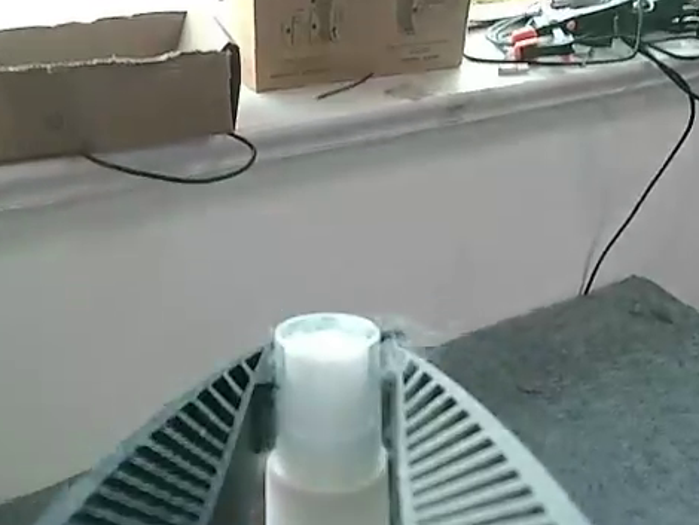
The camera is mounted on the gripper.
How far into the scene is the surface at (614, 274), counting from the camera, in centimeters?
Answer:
74.3 centimeters
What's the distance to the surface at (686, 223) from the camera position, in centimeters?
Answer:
75.9 centimeters
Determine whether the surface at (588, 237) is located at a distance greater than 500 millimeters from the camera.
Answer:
yes
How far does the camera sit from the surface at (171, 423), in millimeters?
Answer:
110 millimeters
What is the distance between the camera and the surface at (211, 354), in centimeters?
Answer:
52.8 centimeters
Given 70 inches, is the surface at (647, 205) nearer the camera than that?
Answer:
yes
